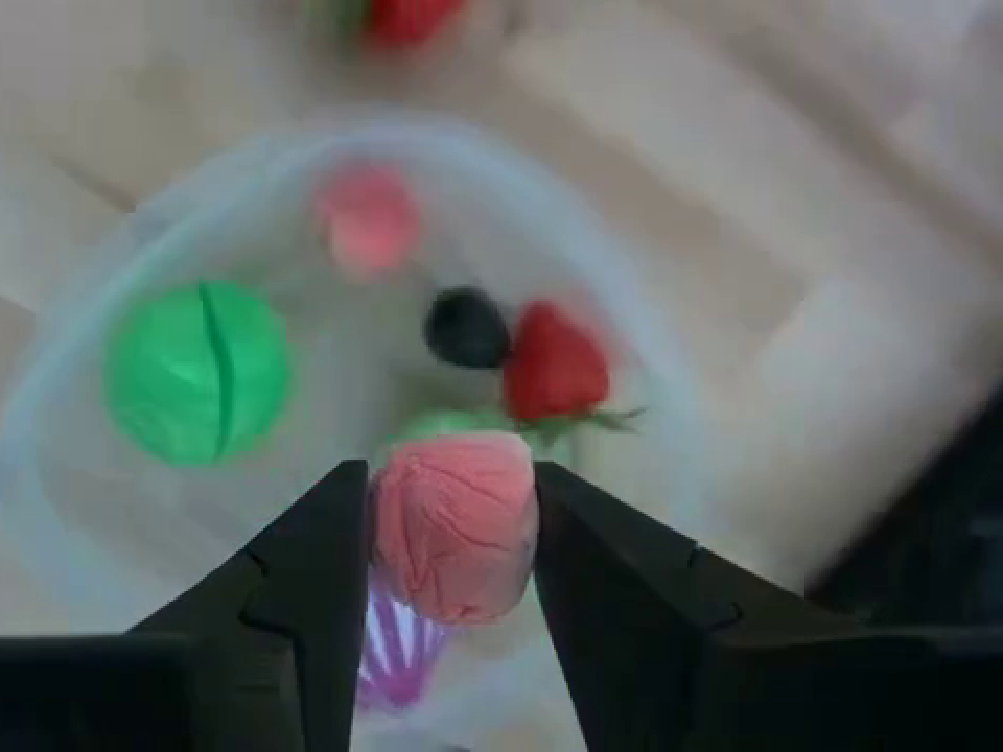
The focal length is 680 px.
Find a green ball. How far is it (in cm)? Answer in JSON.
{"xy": [197, 372], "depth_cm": 17.3}
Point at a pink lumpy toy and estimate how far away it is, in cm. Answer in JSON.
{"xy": [456, 525], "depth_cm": 9.5}
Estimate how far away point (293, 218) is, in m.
0.202
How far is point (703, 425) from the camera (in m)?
0.230
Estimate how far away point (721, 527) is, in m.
0.245
